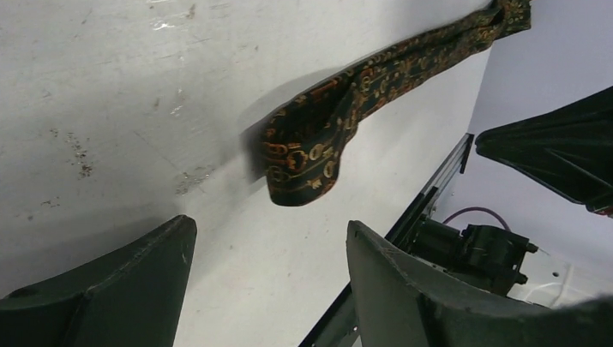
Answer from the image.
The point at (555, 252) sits 0.78 m from the camera.
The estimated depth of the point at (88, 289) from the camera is 0.07 m.
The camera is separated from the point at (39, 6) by 0.09 m.
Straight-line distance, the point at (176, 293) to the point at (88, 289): 0.05 m.
